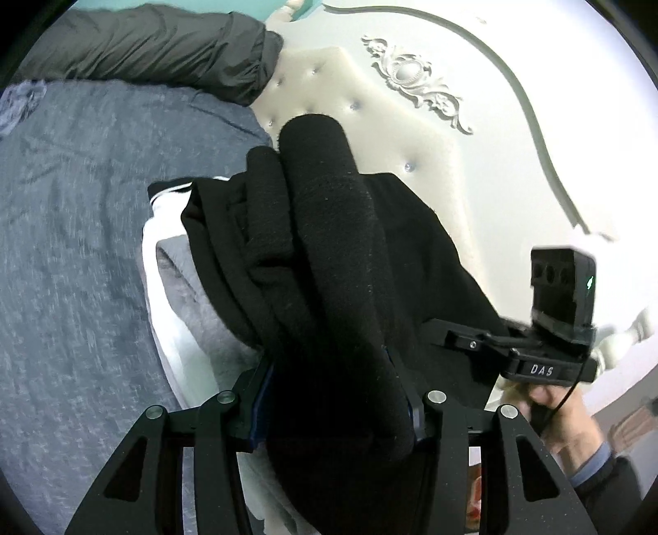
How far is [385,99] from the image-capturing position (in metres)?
0.421

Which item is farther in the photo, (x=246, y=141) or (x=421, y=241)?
(x=246, y=141)

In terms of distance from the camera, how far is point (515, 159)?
0.315m

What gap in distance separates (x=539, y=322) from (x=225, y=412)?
0.784 feet

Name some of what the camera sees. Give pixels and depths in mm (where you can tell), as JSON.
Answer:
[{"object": "white headboard", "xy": [514, 136], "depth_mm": 304}, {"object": "blue-grey bedspread", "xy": [74, 247]}, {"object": "black garment", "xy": [329, 255], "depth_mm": 103}]

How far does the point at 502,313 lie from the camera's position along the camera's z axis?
0.375 m

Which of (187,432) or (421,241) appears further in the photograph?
(421,241)

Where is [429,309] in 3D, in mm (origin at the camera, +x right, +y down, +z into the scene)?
(83, 25, 200)

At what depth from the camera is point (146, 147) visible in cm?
33.7

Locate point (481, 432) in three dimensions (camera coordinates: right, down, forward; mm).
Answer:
(49, 49, 60)

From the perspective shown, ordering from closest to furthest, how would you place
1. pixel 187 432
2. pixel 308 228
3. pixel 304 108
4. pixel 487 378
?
pixel 187 432, pixel 308 228, pixel 487 378, pixel 304 108

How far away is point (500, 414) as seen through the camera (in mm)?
62

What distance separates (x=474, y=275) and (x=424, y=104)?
34.3 cm

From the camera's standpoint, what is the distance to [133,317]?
227 millimetres

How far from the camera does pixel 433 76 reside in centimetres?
35.7

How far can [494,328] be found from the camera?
0.188 meters

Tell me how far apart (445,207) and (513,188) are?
136 millimetres

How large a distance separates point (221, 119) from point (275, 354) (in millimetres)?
665
